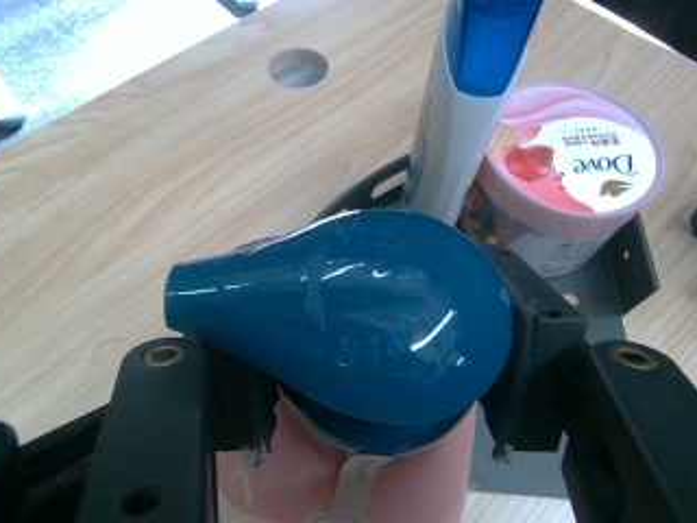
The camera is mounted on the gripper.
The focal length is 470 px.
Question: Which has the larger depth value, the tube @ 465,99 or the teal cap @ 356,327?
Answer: tube

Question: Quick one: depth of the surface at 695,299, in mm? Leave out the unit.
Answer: 298

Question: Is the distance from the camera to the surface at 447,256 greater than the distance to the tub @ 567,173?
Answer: no

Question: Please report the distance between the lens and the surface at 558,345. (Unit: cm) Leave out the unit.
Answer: 7.8

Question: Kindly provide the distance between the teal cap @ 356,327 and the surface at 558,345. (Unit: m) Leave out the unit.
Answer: 0.034

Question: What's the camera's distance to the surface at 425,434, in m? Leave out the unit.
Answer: 0.088

